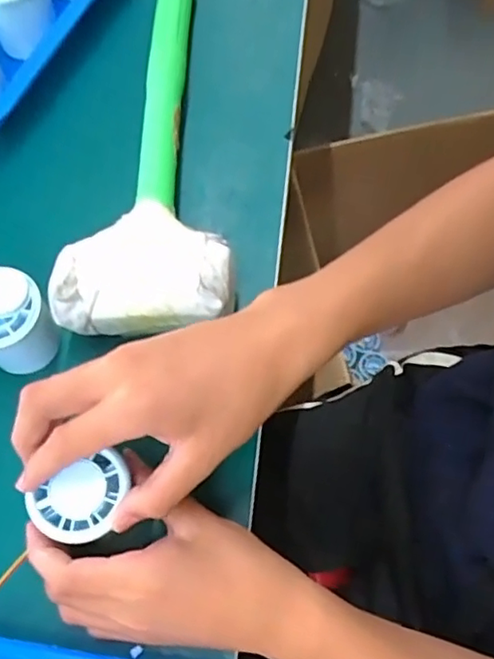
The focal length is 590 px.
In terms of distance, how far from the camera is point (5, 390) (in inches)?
15.91

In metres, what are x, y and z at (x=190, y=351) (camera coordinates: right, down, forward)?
(-0.029, 0.012, 0.301)

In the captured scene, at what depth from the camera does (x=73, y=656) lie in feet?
0.994

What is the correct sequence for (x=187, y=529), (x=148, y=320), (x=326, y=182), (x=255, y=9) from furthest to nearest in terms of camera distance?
(x=326, y=182) → (x=255, y=9) → (x=148, y=320) → (x=187, y=529)

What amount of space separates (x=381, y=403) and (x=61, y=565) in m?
0.368

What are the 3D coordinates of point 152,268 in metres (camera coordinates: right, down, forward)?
(-0.059, -0.037, 0.374)

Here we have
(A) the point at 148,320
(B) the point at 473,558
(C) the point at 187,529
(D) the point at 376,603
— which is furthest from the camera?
(D) the point at 376,603

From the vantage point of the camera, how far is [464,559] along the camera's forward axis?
43.3cm

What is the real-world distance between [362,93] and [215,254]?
1.182 metres

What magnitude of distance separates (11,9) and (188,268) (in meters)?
0.275

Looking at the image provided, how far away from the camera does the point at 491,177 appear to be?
37.8 cm

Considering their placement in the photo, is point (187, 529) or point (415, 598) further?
point (415, 598)

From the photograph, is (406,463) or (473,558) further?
(406,463)

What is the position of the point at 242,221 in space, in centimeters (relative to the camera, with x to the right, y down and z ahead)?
(-0.4, -7.8, 45.0)

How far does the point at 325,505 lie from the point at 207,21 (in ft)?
1.414

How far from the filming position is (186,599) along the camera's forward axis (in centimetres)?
28.3

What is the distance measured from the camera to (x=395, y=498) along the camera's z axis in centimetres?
49.7

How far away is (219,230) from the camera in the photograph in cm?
44.3

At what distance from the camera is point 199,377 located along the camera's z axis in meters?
0.289

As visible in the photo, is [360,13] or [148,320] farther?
[360,13]

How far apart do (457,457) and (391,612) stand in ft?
0.459

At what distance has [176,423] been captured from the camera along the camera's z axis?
285 mm

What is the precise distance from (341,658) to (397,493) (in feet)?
0.714
